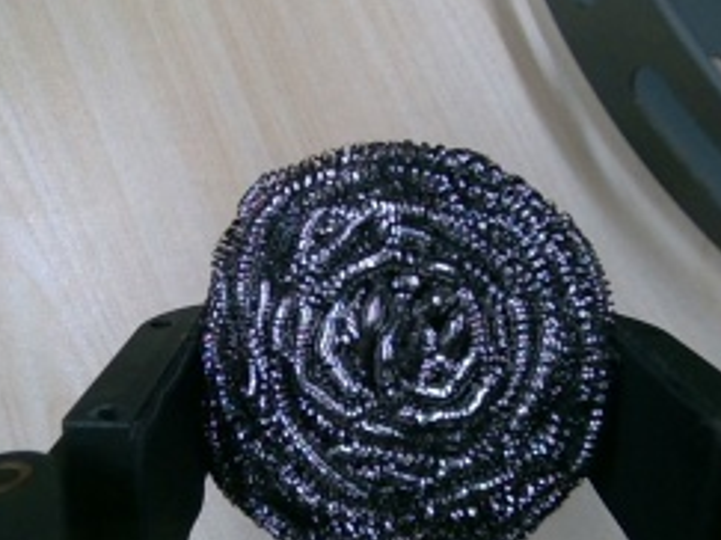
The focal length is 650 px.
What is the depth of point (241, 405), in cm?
7.0
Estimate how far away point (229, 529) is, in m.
0.164
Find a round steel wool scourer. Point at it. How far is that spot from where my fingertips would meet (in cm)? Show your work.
Where the fingertips would meet: pixel (381, 352), depth ≈ 11.2 cm
Round steel wool scourer: pixel (407, 351), depth ≈ 6.7 cm
Ahead = object depth - fingertip depth = 6.7 - 11.2 = -4.5 cm
Right of the fingertips ≈ -0.1 cm
Down from the fingertips ≈ -0.3 cm
Distance = sqrt(ahead^2 + right^2 + down^2) = sqrt((-4.5)^2 + (-0.1)^2 + (-0.3)^2) = 4.5 cm
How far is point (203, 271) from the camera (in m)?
0.172
